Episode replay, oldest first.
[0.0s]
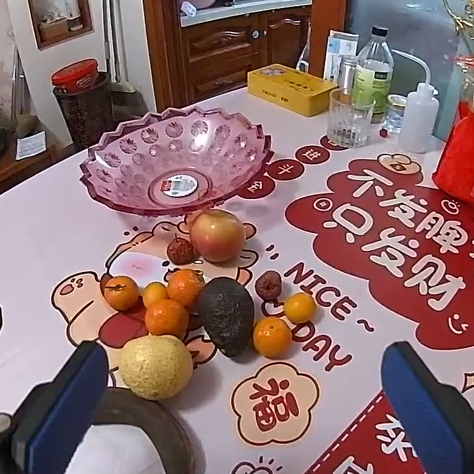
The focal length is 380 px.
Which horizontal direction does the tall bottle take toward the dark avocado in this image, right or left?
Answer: Left.
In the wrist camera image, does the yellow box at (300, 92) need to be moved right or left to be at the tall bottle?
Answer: Right.
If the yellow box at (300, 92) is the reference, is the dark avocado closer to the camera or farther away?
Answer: Closer.
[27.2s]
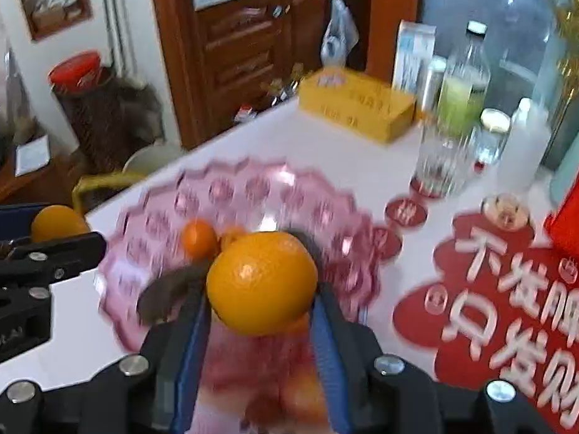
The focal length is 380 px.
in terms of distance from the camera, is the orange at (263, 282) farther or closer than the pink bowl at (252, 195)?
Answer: Closer.
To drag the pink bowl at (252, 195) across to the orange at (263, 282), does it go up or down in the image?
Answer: Down.
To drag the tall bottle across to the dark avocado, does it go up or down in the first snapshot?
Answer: Down.
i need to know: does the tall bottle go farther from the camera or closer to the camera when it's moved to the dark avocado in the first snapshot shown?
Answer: Closer.
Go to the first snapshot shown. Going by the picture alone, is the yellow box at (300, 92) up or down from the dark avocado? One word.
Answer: Up.
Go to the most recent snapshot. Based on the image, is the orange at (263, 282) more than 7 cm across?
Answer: No.
